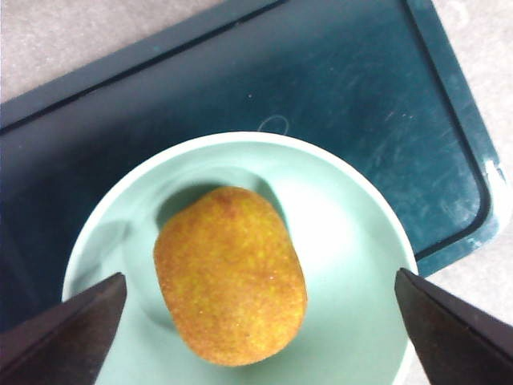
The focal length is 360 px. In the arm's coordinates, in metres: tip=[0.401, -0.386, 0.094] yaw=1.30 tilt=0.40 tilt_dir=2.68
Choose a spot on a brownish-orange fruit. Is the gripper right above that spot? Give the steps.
Brownish-orange fruit: pixel (230, 274)
Going straight down, the gripper lands at: (261, 271)
Error right in the picture ≈ -0.012 m
Error up in the picture ≈ 0.000 m
Picture right, in the arm's axes = (cos(yaw), sin(yaw)) = (cos(1.30), sin(1.30)) = (0.267, 0.964)
Picture up, in the arm's axes = (-sin(yaw), cos(yaw)) = (-0.964, 0.267)
Move = error right * picture right + error up * picture up = -0.012 * (0.267, 0.964) + 0.000 * (-0.964, 0.267) = (-0.003, -0.012) m
New position = tip + move = (0.401, -0.386) + (-0.003, -0.012) = (0.398, -0.398) m
Distance to move = sqrt((-0.003)^2 + (-0.012)^2) = 0.012 m
Lined up (within 0.02 m)? 0.012 < 0.02, so yes
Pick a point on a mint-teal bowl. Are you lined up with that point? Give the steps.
Mint-teal bowl: pixel (345, 233)
Going straight down, the gripper lands at: (261, 271)
Error right in the picture ≈ 0.039 m
Error up in the picture ≈ 0.013 m
Picture right, in the arm's axes = (cos(yaw), sin(yaw)) = (cos(1.30), sin(1.30)) = (0.267, 0.964)
Picture up, in the arm's axes = (-sin(yaw), cos(yaw)) = (-0.964, 0.267)
Move = error right * picture right + error up * picture up = 0.039 * (0.267, 0.964) + 0.013 * (-0.964, 0.267) = (-0.002, 0.041) m
New position = tip + move = (0.401, -0.386) + (-0.002, 0.041) = (0.399, -0.345) m
Distance to move = sqrt((-0.002)^2 + 0.041^2) = 0.041 m
Lined up (within 0.02 m)? 0.041 >= 0.02, so no
